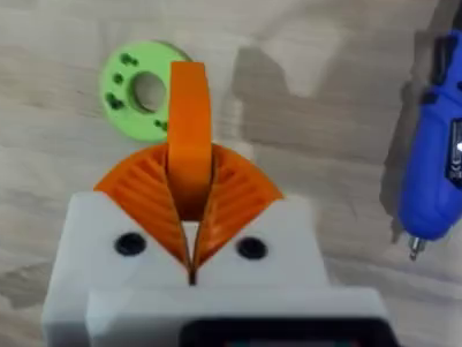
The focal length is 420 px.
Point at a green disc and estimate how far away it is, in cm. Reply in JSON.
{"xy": [142, 58], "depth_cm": 36.9}
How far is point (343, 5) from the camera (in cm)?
34.0
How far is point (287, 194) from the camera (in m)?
0.380
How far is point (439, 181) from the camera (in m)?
0.305
